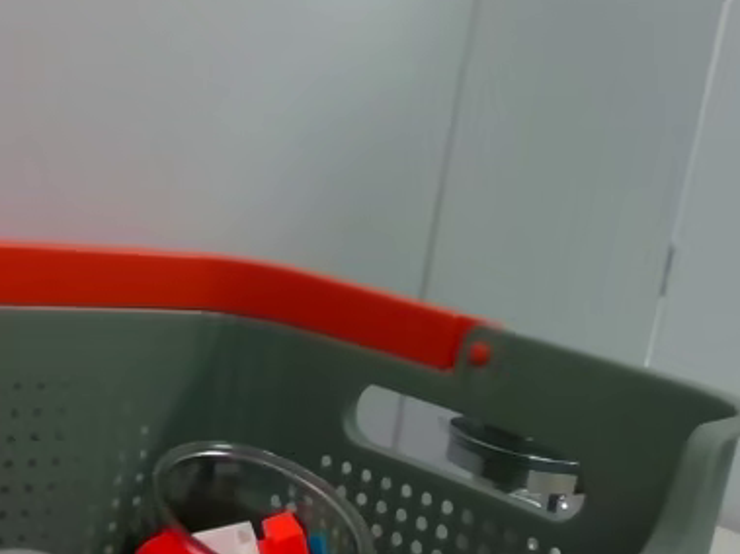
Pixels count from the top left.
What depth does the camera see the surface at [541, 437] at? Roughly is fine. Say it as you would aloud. seventeen inches
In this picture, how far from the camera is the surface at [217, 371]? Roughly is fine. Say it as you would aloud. twenty inches
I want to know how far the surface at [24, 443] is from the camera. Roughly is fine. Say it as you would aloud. eighteen inches
